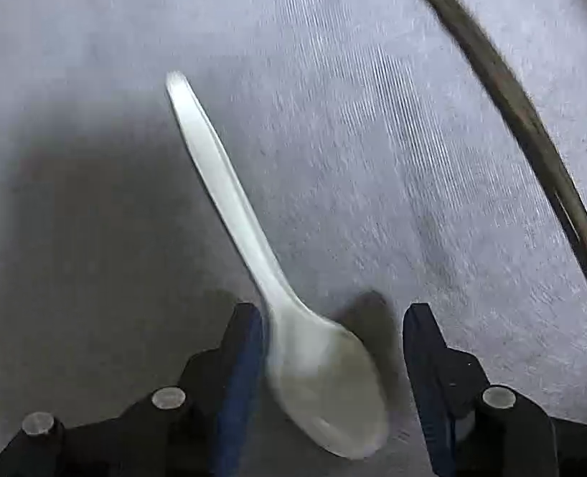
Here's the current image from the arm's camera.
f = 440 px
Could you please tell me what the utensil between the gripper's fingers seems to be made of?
White plastic
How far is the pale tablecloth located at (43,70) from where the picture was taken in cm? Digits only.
18.8
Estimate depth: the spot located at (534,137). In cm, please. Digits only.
18.5
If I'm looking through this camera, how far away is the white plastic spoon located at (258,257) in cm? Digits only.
16.1
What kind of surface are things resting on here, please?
They are resting on a grey cloth with some faint creases.
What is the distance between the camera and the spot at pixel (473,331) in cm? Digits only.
16.6
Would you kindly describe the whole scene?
A white spoon lies diagonally on grey fabric, with its bowl between the two dark fingers of a gripper at the bottom of the view. A long, thin, dark brownish strip or stick runs across the upper right corner.
